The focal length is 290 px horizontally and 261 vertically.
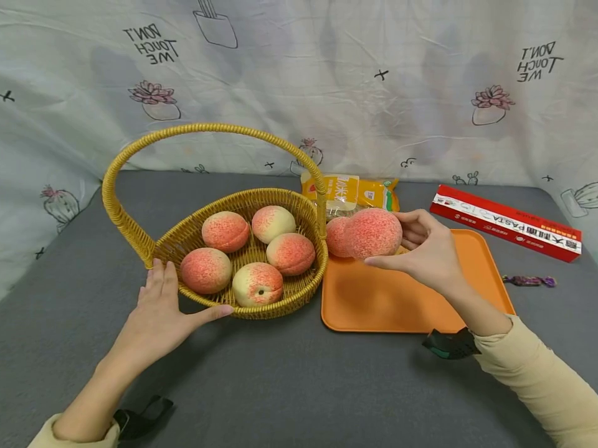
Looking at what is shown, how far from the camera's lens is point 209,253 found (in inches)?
17.81

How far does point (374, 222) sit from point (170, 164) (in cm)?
56.2

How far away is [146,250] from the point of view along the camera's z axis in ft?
1.385

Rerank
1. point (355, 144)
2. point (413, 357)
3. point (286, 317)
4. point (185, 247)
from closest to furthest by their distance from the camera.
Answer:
point (413, 357) < point (286, 317) < point (185, 247) < point (355, 144)

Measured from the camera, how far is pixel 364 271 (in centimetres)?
49.6

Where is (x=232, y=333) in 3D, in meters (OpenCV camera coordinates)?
(-0.098, 0.181, 0.452)

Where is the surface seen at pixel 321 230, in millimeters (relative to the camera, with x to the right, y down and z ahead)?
(34, 11, 434)

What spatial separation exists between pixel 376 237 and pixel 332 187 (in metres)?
0.284

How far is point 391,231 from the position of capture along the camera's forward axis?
325 mm

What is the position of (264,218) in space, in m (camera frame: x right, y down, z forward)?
(-0.055, -0.010, 0.491)

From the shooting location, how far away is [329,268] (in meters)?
0.510

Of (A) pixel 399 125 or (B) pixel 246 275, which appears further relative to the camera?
(A) pixel 399 125

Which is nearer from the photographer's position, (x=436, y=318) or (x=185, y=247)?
(x=436, y=318)

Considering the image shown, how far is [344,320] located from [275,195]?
27.1 centimetres

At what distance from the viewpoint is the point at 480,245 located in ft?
1.684

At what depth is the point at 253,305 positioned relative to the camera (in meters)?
0.410

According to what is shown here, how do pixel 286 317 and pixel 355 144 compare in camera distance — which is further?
pixel 355 144

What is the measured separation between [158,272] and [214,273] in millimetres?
70

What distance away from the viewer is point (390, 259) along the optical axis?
0.315 metres

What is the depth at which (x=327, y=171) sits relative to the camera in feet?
2.111

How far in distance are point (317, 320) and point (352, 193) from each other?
0.919 feet

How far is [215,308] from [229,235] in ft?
0.478

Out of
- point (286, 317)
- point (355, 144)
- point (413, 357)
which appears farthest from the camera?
point (355, 144)
